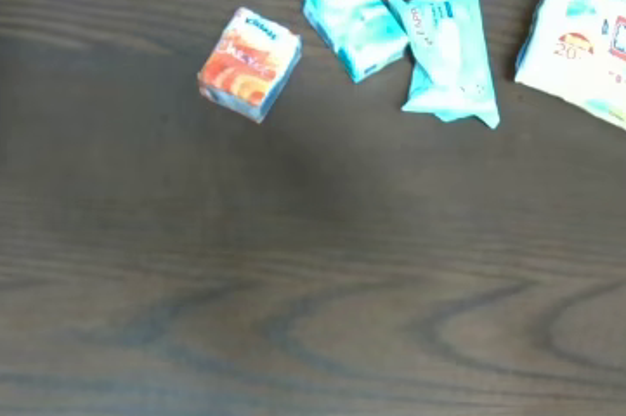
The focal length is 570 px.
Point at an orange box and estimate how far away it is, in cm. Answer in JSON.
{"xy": [254, 58], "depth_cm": 41.6}
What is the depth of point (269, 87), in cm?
41.3
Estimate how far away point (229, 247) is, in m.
0.412
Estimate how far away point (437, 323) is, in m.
0.429
